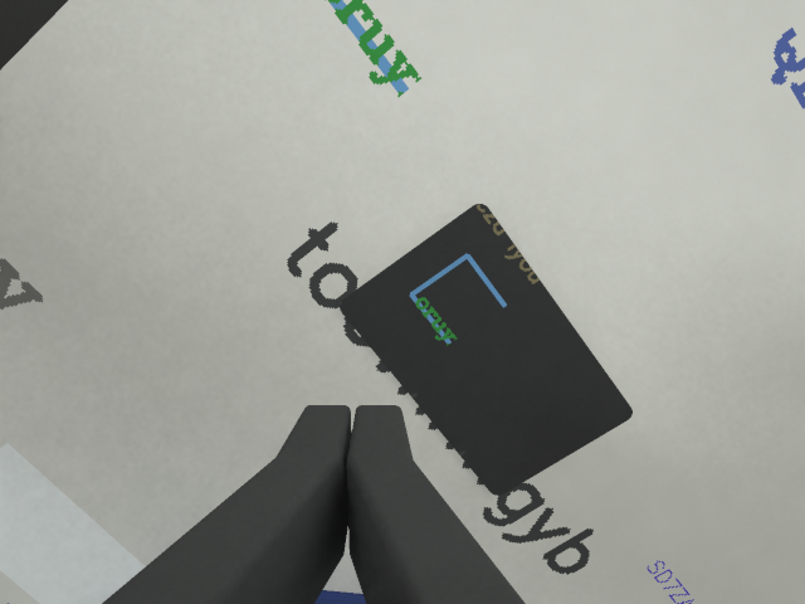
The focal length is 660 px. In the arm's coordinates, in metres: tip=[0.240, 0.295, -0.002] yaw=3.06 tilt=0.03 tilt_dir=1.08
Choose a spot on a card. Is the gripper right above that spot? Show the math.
Card: at (486, 351)
Spot straight below the gripper: (382, 290)
Offset right in the picture ≈ 0.032 m
Offset up in the picture ≈ -0.019 m
Picture right, in the arm's axes = (cos(yaw), sin(yaw)) = (cos(3.06), sin(3.06)) = (-0.997, 0.082)
Picture up, in the arm's axes = (-sin(yaw), cos(yaw)) = (-0.082, -0.997)
Move = offset right × picture right + offset up × picture up = 0.032 × (-0.997, 0.082) + (-0.019) × (-0.082, -0.997) = (-0.030, 0.022) m
Goal = tip + move = (0.240, 0.295) + (-0.030, 0.022) = (0.210, 0.317) m
Length of the move = √((-0.030)² + 0.022²) = 0.037 m
Lined up (within 0.02 m)? 0.037 ≥ 0.02, so no
